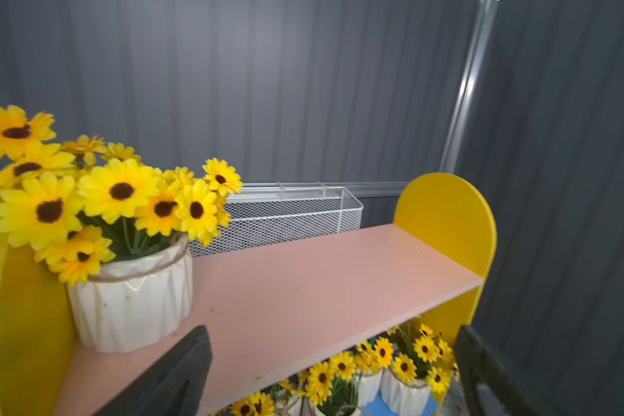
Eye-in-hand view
side offset the sunflower pot at pixel (x=131, y=304) (cm) = left by 15.9
end effector to the sunflower pot at pixel (x=131, y=304) axial (cm) = 7.8
